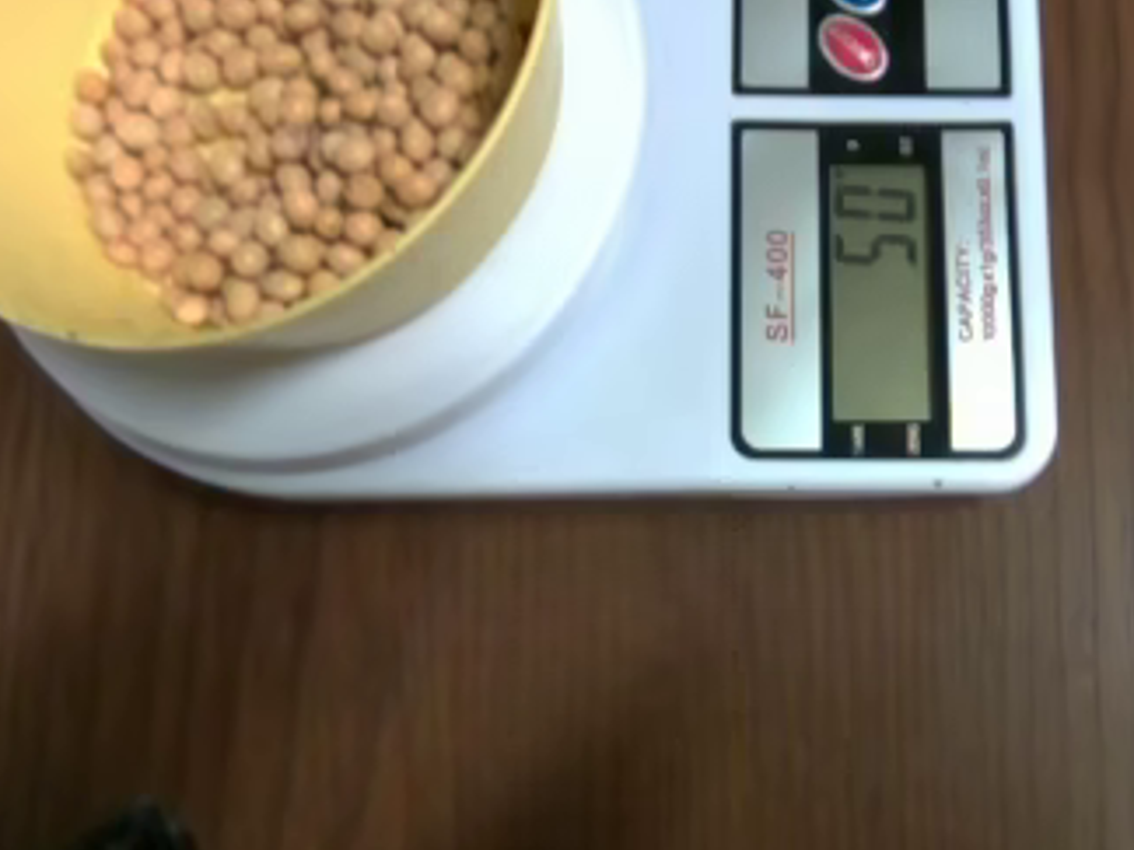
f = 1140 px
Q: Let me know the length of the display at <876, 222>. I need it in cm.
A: Roughly 5.1 cm.
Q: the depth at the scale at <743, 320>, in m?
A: Roughly 0.216 m.
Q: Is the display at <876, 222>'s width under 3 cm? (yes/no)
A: Yes.
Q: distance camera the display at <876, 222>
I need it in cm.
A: Roughly 22.0 cm.
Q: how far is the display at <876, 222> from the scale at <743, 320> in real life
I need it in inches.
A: Roughly 1.3 in.
